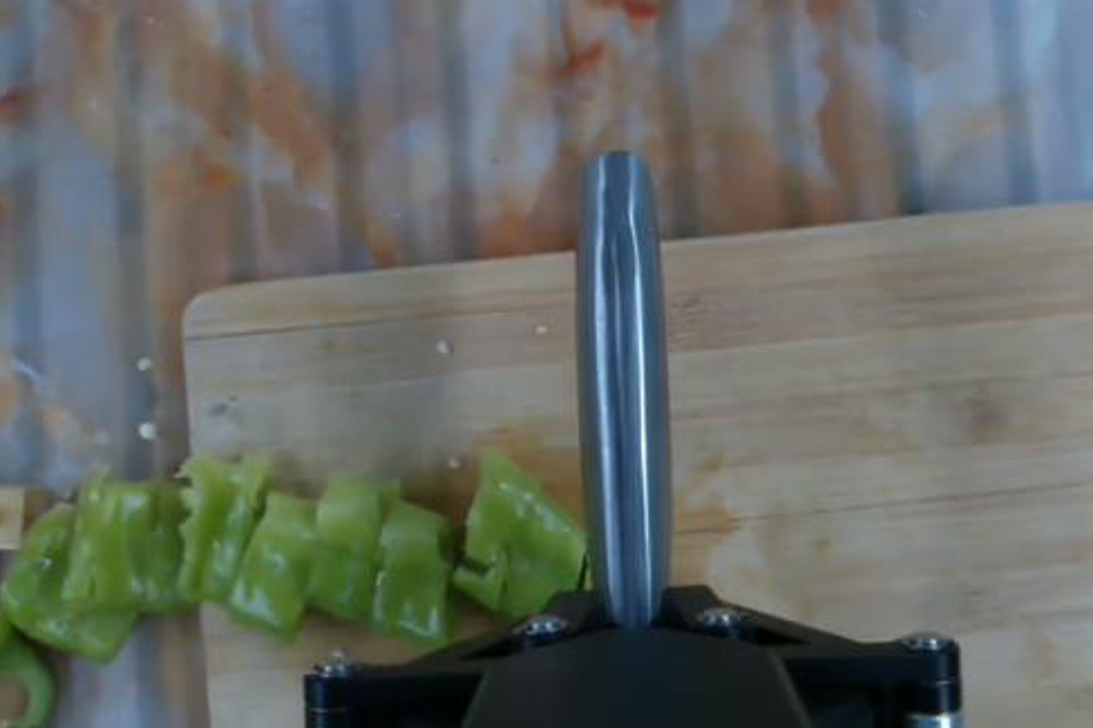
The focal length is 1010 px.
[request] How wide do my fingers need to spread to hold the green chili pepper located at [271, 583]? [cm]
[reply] about 2.2 cm
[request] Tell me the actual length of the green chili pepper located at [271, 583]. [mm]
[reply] about 43 mm
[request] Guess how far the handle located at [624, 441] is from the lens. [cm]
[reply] about 14.9 cm
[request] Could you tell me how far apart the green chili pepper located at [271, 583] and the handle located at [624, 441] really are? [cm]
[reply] about 21.7 cm
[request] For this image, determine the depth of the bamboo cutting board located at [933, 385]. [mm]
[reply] about 340 mm
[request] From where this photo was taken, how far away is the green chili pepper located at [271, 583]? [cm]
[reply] about 32.2 cm
